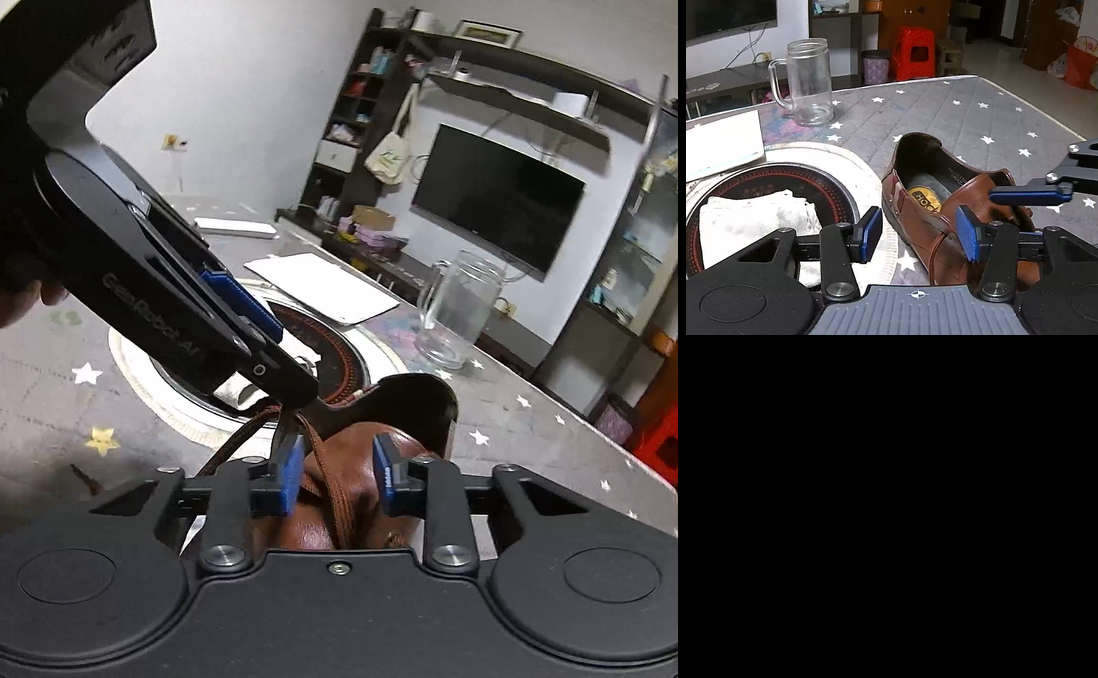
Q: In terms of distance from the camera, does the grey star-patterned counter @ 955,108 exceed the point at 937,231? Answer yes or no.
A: yes
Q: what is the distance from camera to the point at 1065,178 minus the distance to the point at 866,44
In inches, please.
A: around -78.1in
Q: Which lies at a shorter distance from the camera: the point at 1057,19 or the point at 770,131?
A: the point at 770,131
